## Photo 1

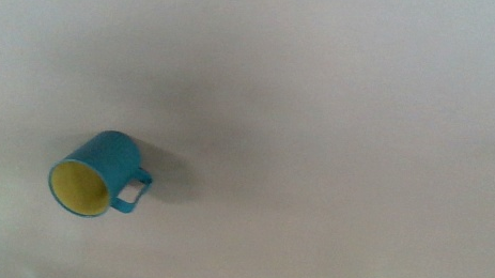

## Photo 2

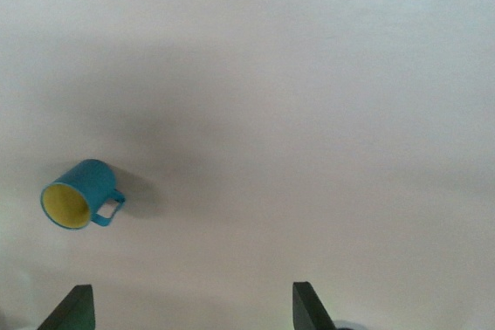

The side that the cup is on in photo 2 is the left.
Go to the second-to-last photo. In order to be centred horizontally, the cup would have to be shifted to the right.
